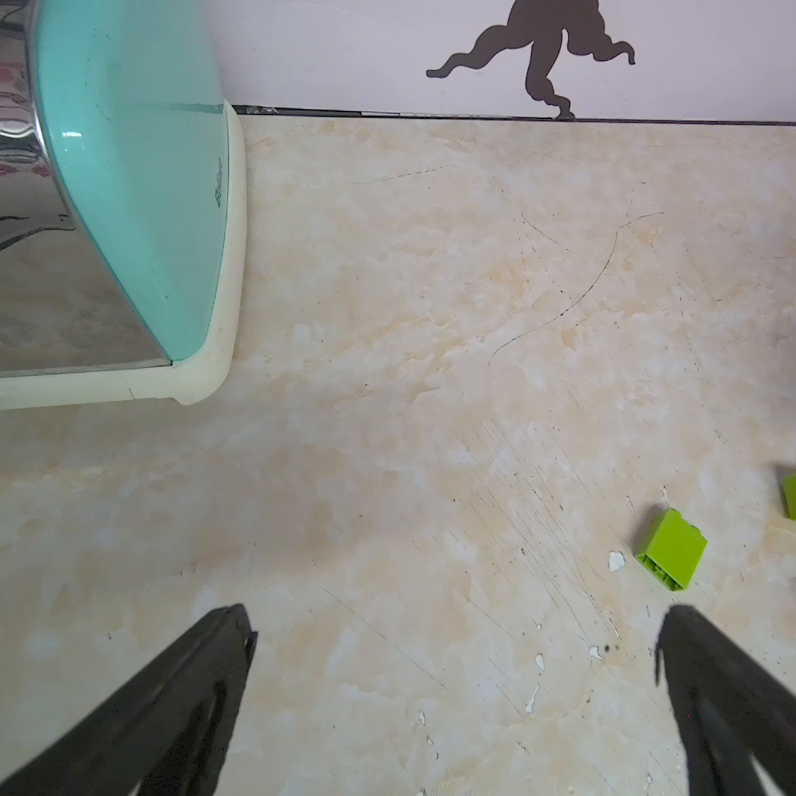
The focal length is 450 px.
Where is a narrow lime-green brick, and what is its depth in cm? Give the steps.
Location: (674, 548)
Edges: (653, 574), (694, 526)
Size in pixels = √((694 - 653)² + (574 - 526)²) = 63 px
Actual size ≈ 4.3 cm
Distance from the camera = focal length · actual size / size in pixels = 450 · 4.3 / 63 = 30.7 cm
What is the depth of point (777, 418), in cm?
37.5
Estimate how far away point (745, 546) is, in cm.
31.9
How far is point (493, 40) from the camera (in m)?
0.471
